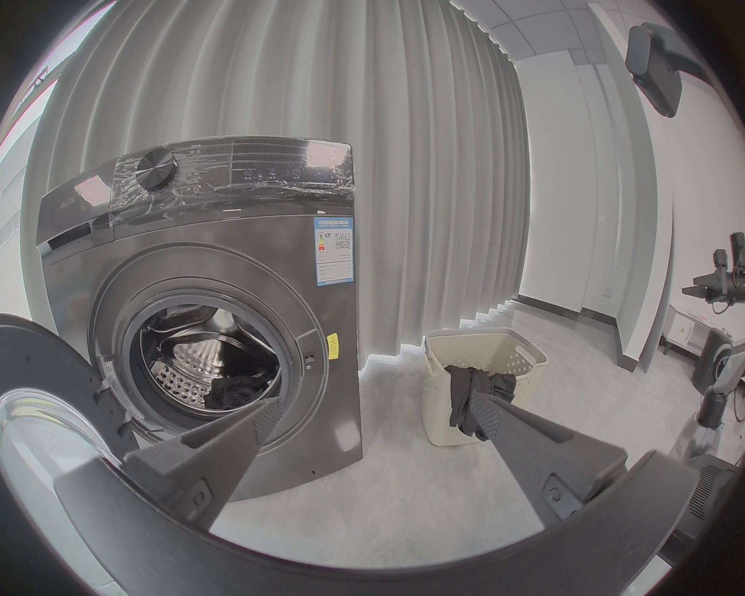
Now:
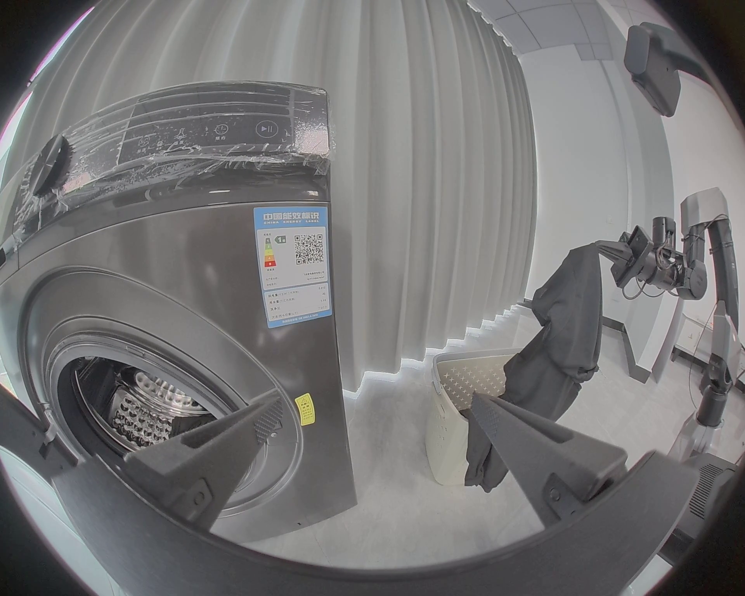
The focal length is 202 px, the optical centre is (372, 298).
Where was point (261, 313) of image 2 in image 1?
[314, 276]
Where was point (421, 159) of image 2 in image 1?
[418, 169]
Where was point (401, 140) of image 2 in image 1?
[400, 154]
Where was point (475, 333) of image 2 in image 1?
[469, 324]
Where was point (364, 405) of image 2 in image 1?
[368, 381]
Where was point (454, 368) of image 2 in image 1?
[444, 343]
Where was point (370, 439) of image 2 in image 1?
[374, 408]
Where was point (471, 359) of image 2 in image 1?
[457, 335]
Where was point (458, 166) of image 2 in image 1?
[450, 174]
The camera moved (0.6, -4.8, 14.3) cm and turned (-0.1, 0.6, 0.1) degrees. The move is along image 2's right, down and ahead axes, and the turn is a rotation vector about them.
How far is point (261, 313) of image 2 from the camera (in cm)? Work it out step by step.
Same point in image 1: (314, 276)
Lens distortion: too large to triangulate
Estimated depth ≈ 17.1 cm
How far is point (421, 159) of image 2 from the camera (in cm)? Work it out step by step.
Same point in image 1: (418, 169)
Lens distortion: too large to triangulate
Estimated depth ≈ 72.6 cm
